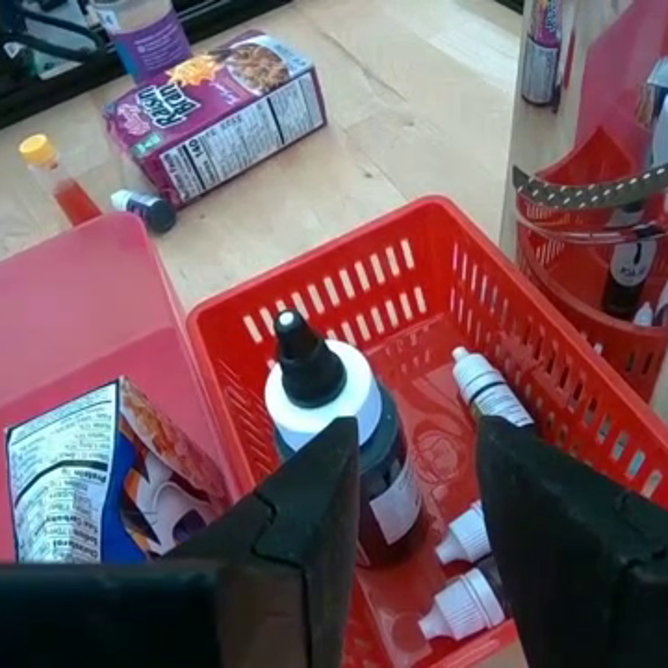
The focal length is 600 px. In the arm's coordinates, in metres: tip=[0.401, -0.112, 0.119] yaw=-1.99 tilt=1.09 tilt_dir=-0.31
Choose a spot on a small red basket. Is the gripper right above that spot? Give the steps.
Small red basket: at (578, 405)
Going straight down, the gripper lands at: (460, 603)
Offset right in the picture ≈ 0.044 m
Offset up in the picture ≈ 0.048 m
Picture right, in the arm's axes = (cos(yaw), sin(yaw)) = (cos(-1.99), sin(-1.99)) = (-0.407, -0.913)
Picture up, in the arm's axes = (-sin(yaw), cos(yaw)) = (0.913, -0.407)
Move = offset right × picture right + offset up × picture up = 0.044 × (-0.407, -0.913) + 0.048 × (0.913, -0.407) = (0.026, -0.060) m
Target = tip + move = (0.401, -0.112) + (0.026, -0.060) = (0.427, -0.172) m
Length of the move = √(0.026² + (-0.060)²) = 0.065 m
Lined up (within 0.02 m)? 0.065 ≥ 0.02, so no
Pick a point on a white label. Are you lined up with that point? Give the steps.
White label: at (396, 505)
Going straight down, the gripper lands at: (460, 603)
Offset right in the picture ≈ -0.014 m
Offset up in the picture ≈ 0.019 m
Picture right, in the arm's axes = (cos(yaw), sin(yaw)) = (cos(-1.99), sin(-1.99)) = (-0.407, -0.913)
Picture up, in the arm's axes = (-sin(yaw), cos(yaw)) = (0.913, -0.407)
Move = offset right × picture right + offset up × picture up = -0.014 × (-0.407, -0.913) + 0.019 × (0.913, -0.407) = (0.023, 0.005) m
Target = tip + move = (0.401, -0.112) + (0.023, 0.005) = (0.424, -0.107) m
Length of the move = √(0.023² + 0.005²) = 0.024 m
Lined up (within 0.02 m)? 0.024 ≥ 0.02, so no
